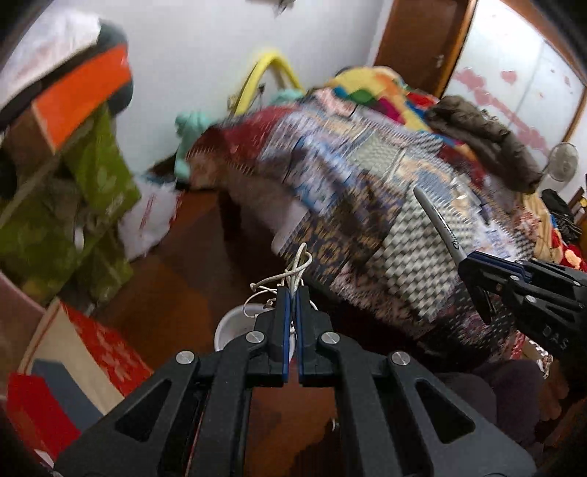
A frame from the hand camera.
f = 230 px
[request] Now determine: the spot at pixel column 474, row 139 or the spot at pixel column 403, row 324, which is farther from the camera?
1: the spot at pixel column 403, row 324
2: the spot at pixel column 474, row 139
[reply] 2
[request] what is distance between the spot at pixel column 204, row 203 and the spot at pixel column 273, row 115
1: 955 mm
2: 1511 mm
3: 604 mm
4: 2391 mm
[reply] 3
[request] Say the depth of the spot at pixel column 361, row 61.
1: 1161 mm
2: 2069 mm
3: 652 mm
4: 366 mm
[reply] 2
[request] Estimate the camera's range to the spot at pixel column 273, row 115.
1: 44 mm
2: 203 mm
3: 436 mm
4: 94 mm
[reply] 3
